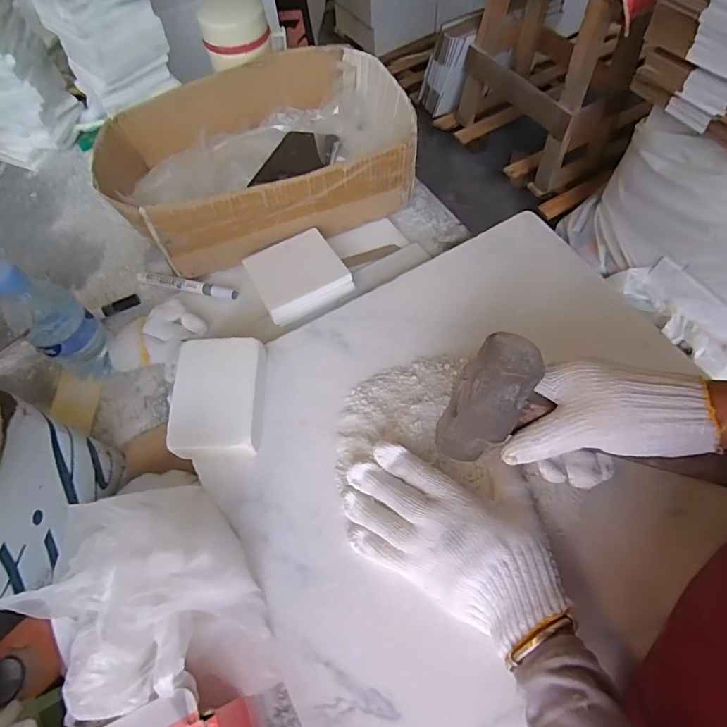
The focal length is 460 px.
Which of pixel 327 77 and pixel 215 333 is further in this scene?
pixel 327 77

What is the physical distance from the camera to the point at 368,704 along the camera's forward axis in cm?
33.9

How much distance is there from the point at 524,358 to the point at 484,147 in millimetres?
1644

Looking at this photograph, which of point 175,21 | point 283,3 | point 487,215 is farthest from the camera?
point 487,215

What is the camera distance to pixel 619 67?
126.5 centimetres

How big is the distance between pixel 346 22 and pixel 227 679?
89.98 inches

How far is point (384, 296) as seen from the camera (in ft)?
1.645

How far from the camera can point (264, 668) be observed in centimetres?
35.7

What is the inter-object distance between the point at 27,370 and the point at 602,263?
141.0 centimetres

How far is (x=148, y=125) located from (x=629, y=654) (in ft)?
2.505

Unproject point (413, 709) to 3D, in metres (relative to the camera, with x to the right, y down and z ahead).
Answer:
(0.037, 0.252, 0.336)

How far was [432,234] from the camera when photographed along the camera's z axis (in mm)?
603

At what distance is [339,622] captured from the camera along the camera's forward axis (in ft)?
1.193

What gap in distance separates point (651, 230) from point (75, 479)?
1.404 m

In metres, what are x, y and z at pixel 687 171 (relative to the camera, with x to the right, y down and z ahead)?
(0.744, -0.440, 1.055)

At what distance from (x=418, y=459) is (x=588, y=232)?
1258 mm

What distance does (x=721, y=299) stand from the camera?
3.846 ft

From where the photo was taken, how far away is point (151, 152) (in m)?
0.626

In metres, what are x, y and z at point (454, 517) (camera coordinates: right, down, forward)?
(0.069, 0.117, 0.349)

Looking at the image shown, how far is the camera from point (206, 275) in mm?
575

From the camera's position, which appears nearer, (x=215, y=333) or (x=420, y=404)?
(x=420, y=404)

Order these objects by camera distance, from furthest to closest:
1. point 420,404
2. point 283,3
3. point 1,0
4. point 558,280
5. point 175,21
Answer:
1. point 283,3
2. point 175,21
3. point 1,0
4. point 558,280
5. point 420,404

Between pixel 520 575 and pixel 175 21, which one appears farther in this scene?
pixel 175 21
